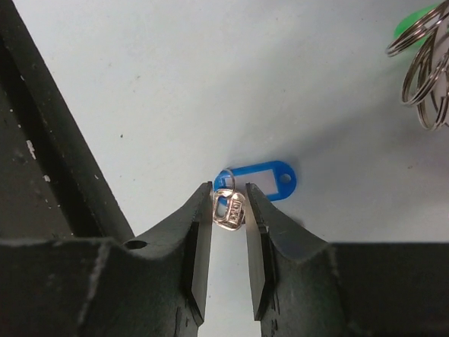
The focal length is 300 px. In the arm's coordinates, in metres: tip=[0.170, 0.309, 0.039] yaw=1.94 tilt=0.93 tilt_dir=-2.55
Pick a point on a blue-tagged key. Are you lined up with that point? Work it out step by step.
Blue-tagged key: pixel (229, 208)
Going straight down, the gripper lands at: (240, 186)
Gap right in the picture ≈ -0.006 m
Gap up in the picture ≈ -0.014 m
Picture right, in the arm's axes = (cos(yaw), sin(yaw)) = (cos(1.94), sin(1.94)) = (-0.361, 0.933)
Picture up, in the arm's axes = (-sin(yaw), cos(yaw)) = (-0.933, -0.361)
Move = gap right · picture right + gap up · picture up = -0.006 · (-0.361, 0.933) + (-0.014) · (-0.933, -0.361) = (0.015, -0.001) m
Goal = tip + move = (0.170, 0.309) + (0.015, -0.001) = (0.185, 0.308) m
Distance to move = √(0.015² + (-0.001)²) = 0.015 m
Lined up (within 0.02 m)? 0.015 < 0.02, so yes
